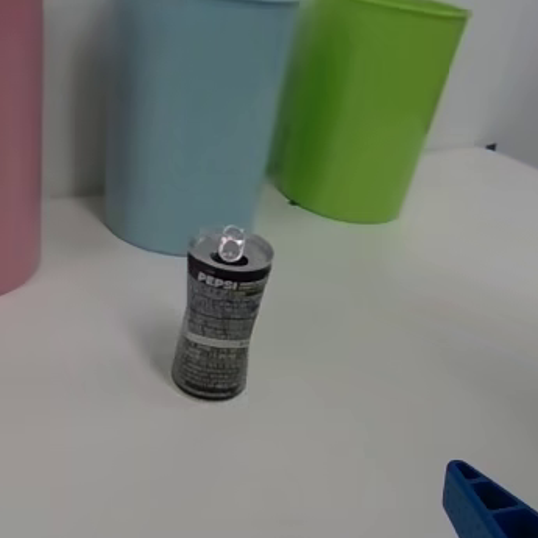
gripper opening for the can @ (228, 279): 4.0 cm
